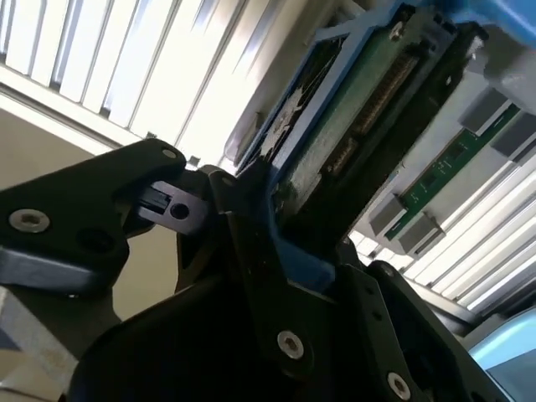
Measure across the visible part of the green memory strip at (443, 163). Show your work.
Actual size ~ 2.1 cm
Edges: (437, 157), (455, 175)
Size in the image = sqrt((455 - 437)**2 + (175 - 157)**2) = 25 px
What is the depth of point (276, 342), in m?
0.065
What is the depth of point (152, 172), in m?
0.100
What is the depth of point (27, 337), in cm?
6.1
